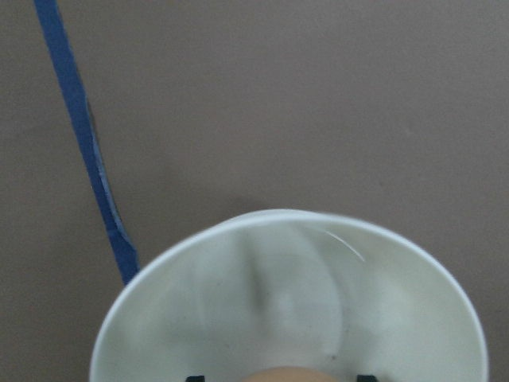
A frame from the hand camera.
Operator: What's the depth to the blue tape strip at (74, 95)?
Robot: Depth: 168mm.
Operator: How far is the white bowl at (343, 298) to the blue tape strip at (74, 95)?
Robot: Estimated: 155mm.
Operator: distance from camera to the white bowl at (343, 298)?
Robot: It's 174mm away.
